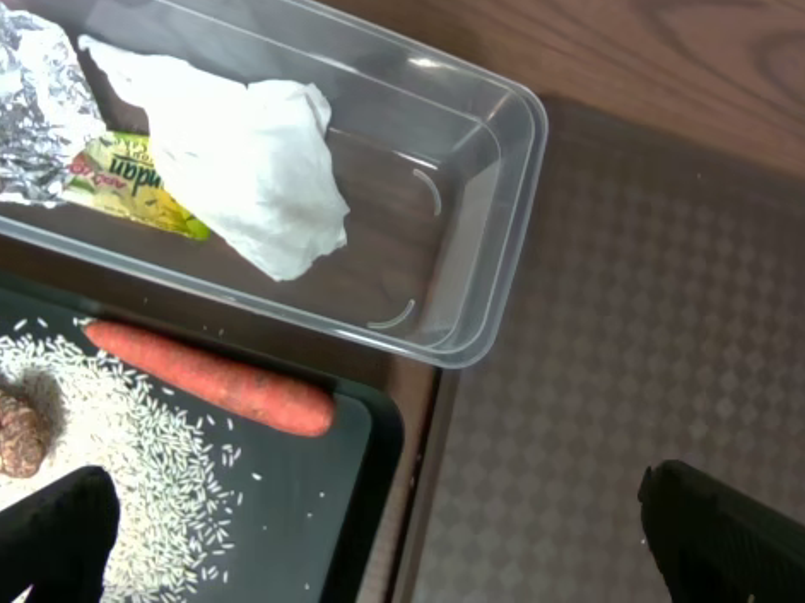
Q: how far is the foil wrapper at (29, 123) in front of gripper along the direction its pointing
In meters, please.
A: approx. 0.220 meters
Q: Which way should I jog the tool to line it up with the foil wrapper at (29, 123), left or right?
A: left
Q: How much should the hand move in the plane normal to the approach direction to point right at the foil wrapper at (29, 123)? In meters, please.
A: left 0.180 meters, up 0.028 meters
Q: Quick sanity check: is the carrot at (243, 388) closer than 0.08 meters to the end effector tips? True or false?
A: false
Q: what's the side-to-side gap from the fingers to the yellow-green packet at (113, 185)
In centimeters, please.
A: left 14.0 centimeters
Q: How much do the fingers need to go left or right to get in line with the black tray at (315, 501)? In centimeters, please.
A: left 3.6 centimeters
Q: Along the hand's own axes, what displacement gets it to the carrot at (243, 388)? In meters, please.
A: left 0.070 meters, down 0.094 meters, forward 0.162 meters
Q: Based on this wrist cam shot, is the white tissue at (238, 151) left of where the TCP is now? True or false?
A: true
